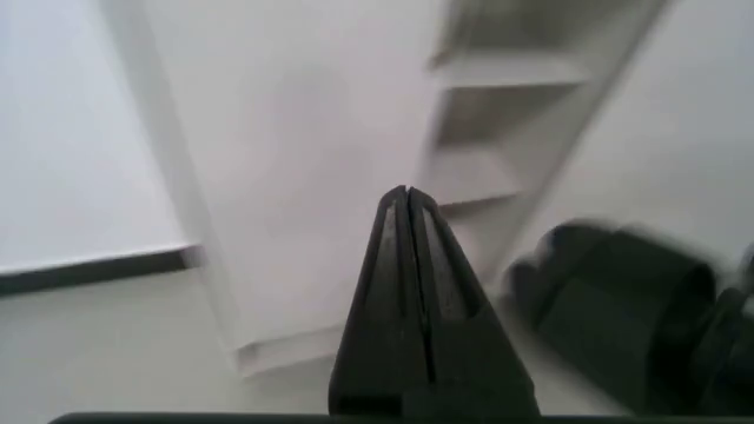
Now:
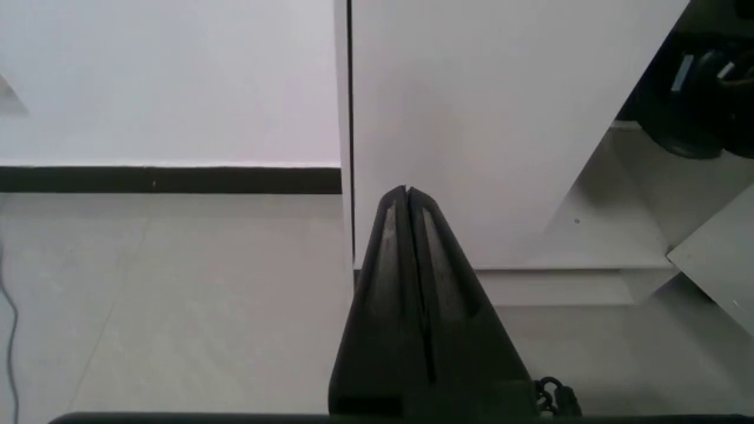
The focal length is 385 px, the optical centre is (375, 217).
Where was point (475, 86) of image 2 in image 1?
[280, 280]
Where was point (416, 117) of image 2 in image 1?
[245, 305]
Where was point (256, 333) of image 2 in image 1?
out of view
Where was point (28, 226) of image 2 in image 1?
out of view
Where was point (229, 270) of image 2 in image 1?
out of view
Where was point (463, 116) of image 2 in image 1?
[279, 296]
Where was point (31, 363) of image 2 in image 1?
out of view
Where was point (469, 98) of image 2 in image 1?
[279, 287]
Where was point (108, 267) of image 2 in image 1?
out of view
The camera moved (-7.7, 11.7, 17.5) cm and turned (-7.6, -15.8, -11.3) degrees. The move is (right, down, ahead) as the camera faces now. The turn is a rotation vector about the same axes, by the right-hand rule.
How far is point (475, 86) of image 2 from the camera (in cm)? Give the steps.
Match in image 1: (280, 280)
Lens distortion: small
With the camera's turn undone = (280, 280) rotated by (7.6, 15.8, 11.3) degrees = (383, 219)
Disparity in y = 219 - 86 = 133 px
Pixels from centre = 219 - 217 = 2 px
Depth = (focal length * move down - pixels from centre * move ahead) / disparity = (385 * 11.7 - 2 * 17.5) / 133 = (4504.5 - 35) / 133 = 4469.5 / 133 = 33.6 cm
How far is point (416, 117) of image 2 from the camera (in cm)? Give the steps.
Match in image 1: (245, 305)
Lens distortion: small
With the camera's turn undone = (245, 305) rotated by (7.6, 15.8, 11.3) degrees = (348, 234)
Disparity in y = 234 - 117 = 117 px
Pixels from centre = 234 - 217 = 17 px
Depth = (focal length * move down - pixels from centre * move ahead) / disparity = (385 * 11.7 - 17 * 17.5) / 117 = (4504.5 - 297.5) / 117 = 4207 / 117 = 36.0 cm
